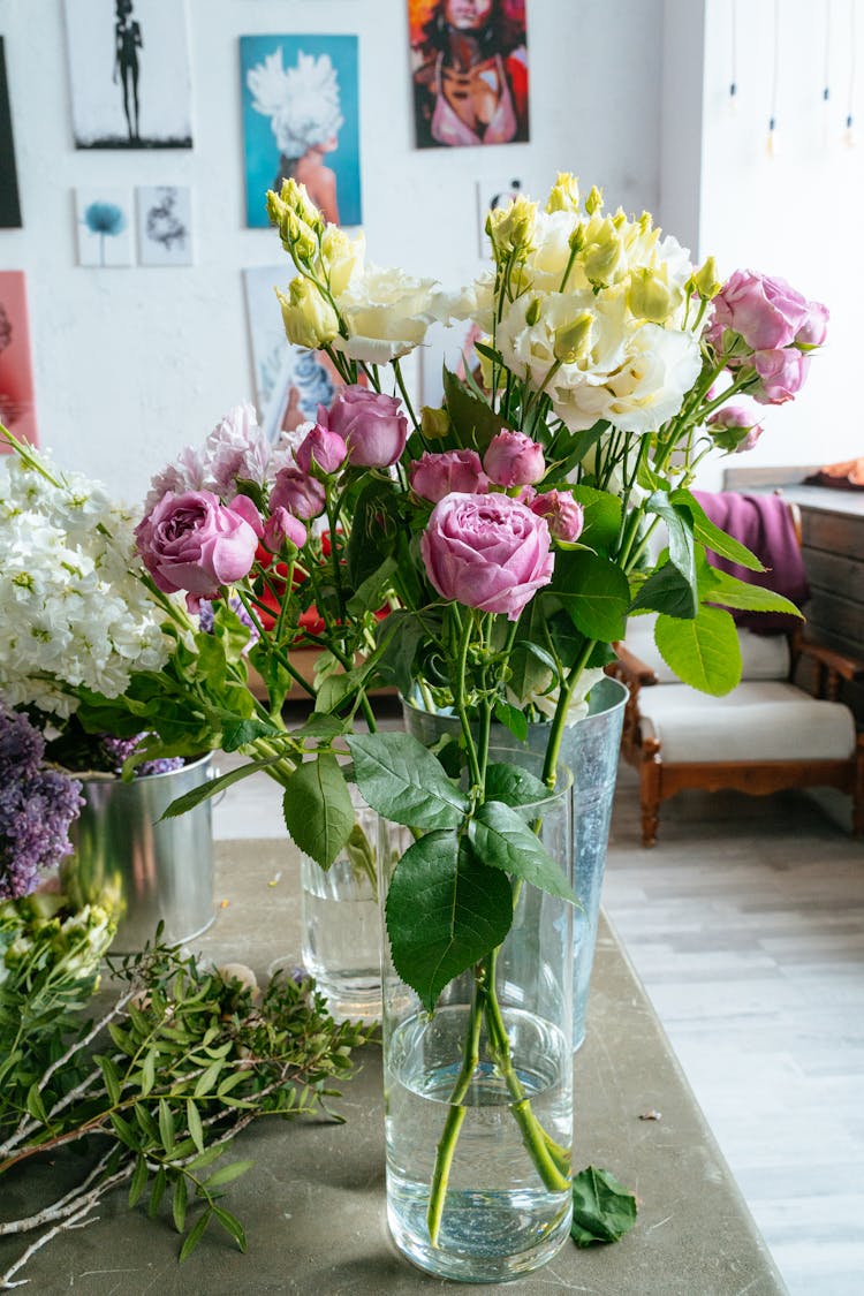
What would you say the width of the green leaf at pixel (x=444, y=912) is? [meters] Somewhere near 0.071 metres.
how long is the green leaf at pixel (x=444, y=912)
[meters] Around 0.100 metres, longest side.
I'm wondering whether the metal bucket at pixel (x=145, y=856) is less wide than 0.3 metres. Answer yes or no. Yes
